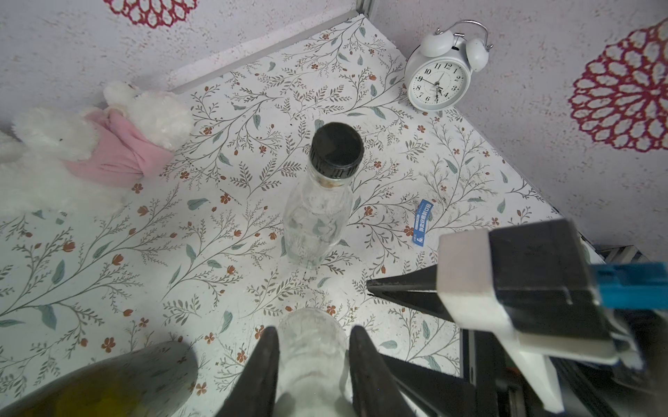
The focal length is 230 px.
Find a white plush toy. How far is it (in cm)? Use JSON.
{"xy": [82, 157], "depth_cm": 27.0}
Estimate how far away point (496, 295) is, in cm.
8.8
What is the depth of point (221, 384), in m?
0.30
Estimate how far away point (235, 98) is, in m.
0.43
